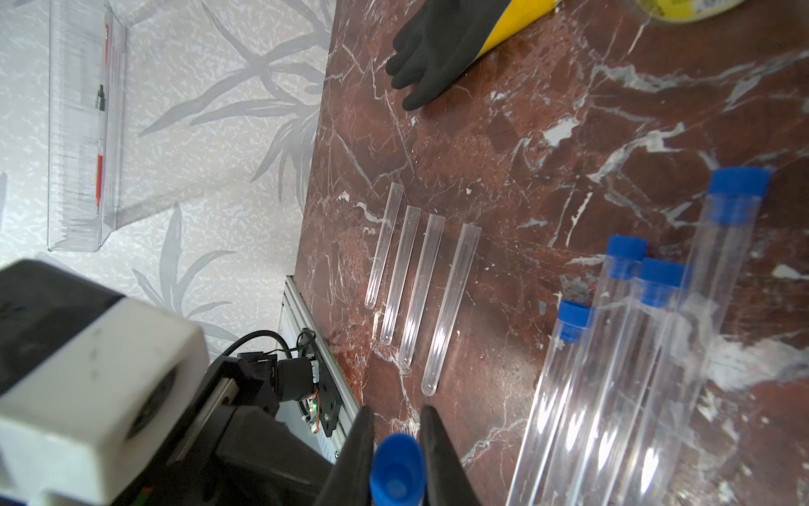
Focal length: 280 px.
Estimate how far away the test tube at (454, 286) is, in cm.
24.8
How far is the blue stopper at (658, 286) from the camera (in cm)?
12.2
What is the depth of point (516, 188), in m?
0.207
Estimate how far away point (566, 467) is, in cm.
16.8
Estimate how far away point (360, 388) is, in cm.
38.2
